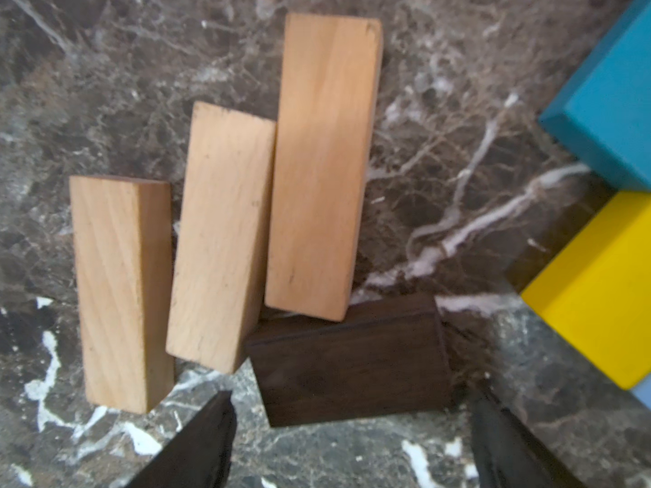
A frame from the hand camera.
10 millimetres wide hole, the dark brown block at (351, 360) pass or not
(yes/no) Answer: No
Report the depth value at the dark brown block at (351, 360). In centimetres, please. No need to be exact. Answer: About 9 centimetres
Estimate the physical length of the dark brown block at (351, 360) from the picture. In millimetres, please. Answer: About 58 millimetres
